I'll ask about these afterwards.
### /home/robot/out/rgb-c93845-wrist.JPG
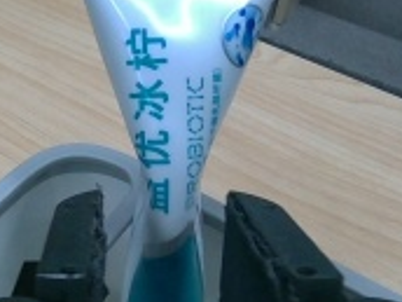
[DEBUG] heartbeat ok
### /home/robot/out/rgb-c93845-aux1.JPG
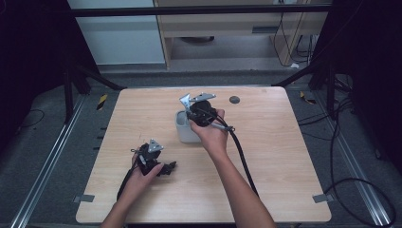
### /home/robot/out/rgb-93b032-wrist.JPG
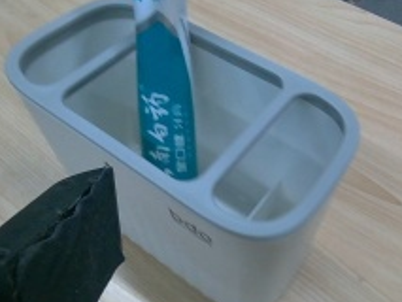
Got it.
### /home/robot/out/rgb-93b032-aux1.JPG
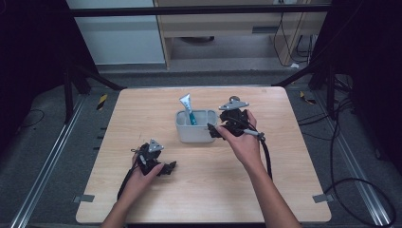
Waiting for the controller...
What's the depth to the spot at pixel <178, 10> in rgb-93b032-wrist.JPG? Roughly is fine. 7 inches
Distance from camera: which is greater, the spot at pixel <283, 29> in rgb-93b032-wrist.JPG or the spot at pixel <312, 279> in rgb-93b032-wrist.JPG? the spot at pixel <283, 29> in rgb-93b032-wrist.JPG
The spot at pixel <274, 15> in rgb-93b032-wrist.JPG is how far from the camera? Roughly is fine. 15 inches
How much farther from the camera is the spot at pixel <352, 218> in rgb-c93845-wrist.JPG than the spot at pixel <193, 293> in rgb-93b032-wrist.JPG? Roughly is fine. 3 inches
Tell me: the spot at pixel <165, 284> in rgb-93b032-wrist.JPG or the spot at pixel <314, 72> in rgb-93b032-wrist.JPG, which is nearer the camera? the spot at pixel <165, 284> in rgb-93b032-wrist.JPG
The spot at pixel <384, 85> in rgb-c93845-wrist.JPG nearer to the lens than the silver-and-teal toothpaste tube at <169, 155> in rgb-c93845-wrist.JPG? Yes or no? no
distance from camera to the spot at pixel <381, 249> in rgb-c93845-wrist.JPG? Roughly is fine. 11 inches
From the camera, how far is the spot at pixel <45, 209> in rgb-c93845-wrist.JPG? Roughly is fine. 7 inches
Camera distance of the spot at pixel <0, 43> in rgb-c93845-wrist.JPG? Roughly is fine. 14 inches
